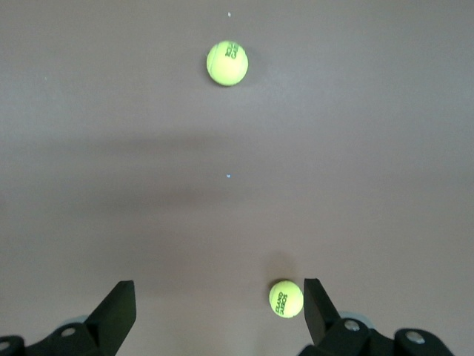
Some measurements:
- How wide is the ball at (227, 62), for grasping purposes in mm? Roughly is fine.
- Width-wise, the ball at (227, 62) comes in at 66 mm.
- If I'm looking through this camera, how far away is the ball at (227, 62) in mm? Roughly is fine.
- From where the picture was taken, the ball at (227, 62) is about 451 mm away.
